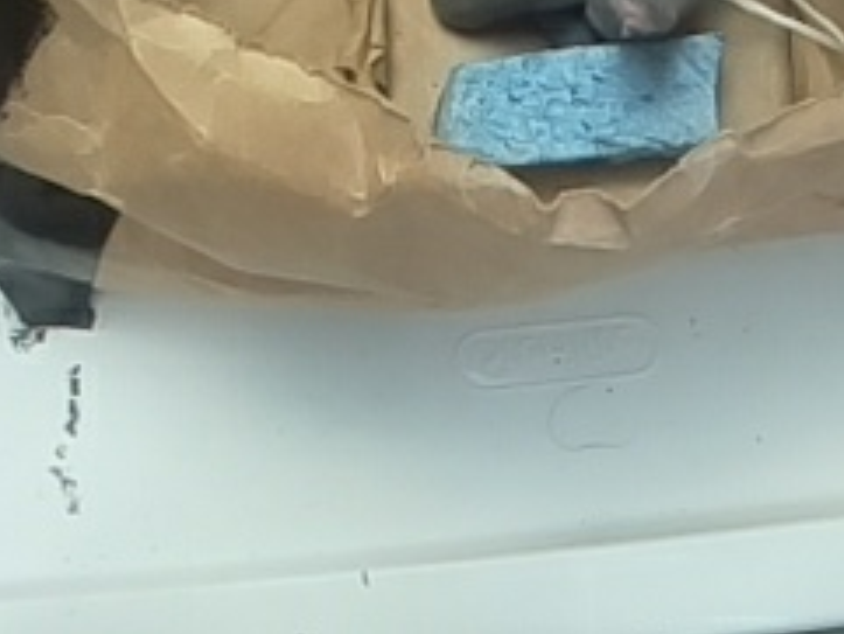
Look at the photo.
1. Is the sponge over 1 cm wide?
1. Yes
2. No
1
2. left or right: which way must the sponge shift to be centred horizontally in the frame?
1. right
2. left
2
